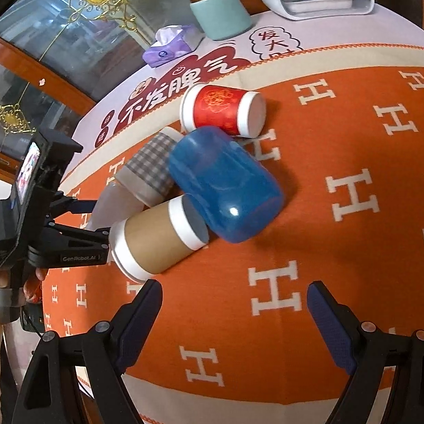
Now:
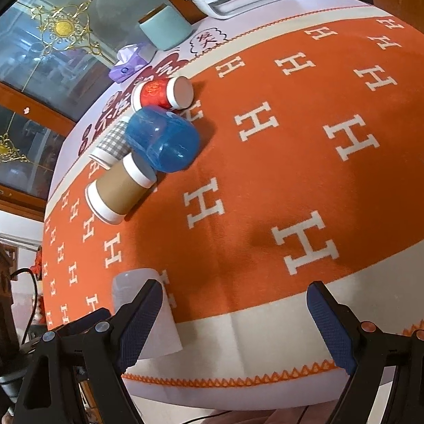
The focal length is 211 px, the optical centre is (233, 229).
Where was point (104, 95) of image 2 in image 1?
[133, 78]
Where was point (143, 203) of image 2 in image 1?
[187, 259]
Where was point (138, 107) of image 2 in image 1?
[190, 124]
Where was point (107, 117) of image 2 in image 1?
[135, 109]
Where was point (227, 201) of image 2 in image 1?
[308, 298]
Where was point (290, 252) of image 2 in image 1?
hidden
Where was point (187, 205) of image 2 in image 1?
[253, 285]
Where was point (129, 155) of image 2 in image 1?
[179, 201]
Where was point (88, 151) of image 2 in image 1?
[109, 148]
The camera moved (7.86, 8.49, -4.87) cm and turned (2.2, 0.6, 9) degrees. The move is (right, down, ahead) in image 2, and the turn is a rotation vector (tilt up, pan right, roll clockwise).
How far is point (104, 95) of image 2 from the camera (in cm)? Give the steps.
Match in image 1: (133, 78)
Lens distortion: too large to triangulate
Depth: about 52.9 cm
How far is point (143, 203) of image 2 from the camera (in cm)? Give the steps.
Match in image 1: (187, 259)
Lens distortion: too large to triangulate
Depth: about 27.4 cm
